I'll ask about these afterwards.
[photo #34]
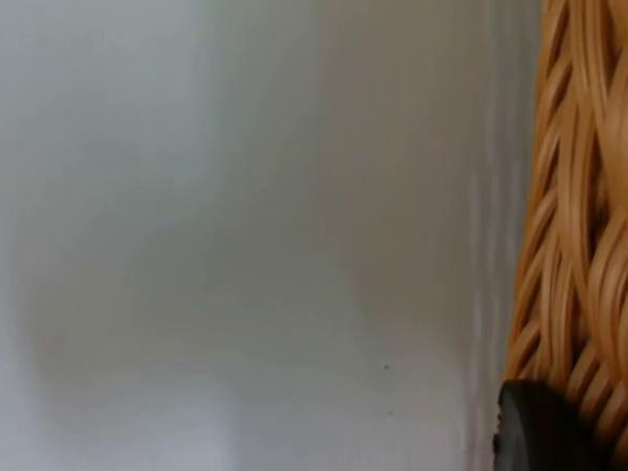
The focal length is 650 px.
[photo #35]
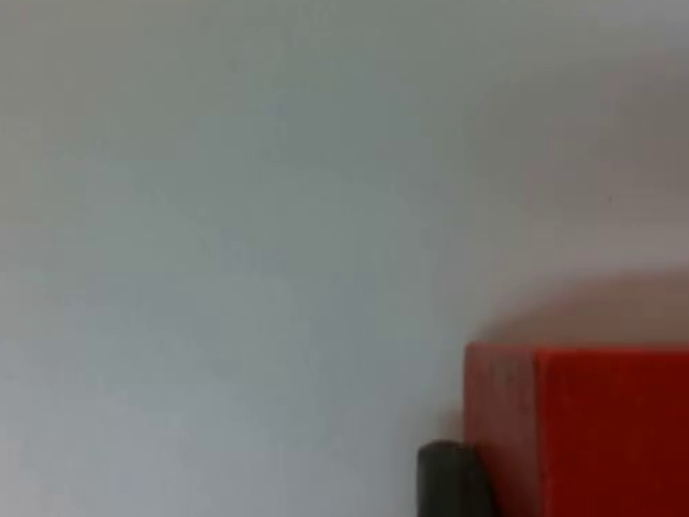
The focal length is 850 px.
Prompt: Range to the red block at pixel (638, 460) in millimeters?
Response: 85

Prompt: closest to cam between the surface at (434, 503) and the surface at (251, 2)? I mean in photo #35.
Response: surface at (434, 503)

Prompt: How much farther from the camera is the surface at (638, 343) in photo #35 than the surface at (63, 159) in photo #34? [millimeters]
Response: 35

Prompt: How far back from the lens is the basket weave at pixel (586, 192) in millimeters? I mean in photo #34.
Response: 104

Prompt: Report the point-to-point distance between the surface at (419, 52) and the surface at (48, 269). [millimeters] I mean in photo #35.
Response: 69

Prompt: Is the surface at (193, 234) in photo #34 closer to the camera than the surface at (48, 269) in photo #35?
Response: yes

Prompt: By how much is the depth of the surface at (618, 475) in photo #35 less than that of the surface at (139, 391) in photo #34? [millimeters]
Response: 31

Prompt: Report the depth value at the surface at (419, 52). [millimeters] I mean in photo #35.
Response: 139

